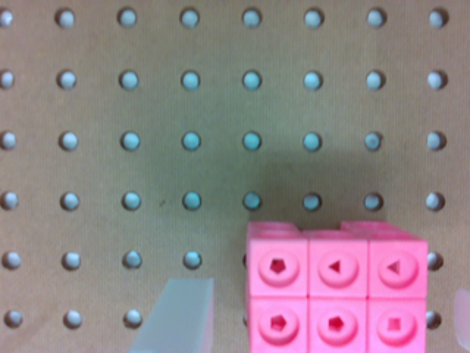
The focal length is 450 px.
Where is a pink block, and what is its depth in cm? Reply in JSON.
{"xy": [397, 321], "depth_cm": 15.5}
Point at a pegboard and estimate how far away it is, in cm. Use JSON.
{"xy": [160, 49], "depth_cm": 18.5}
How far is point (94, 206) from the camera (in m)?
0.188
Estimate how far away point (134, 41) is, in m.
0.184
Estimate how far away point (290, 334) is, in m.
0.153
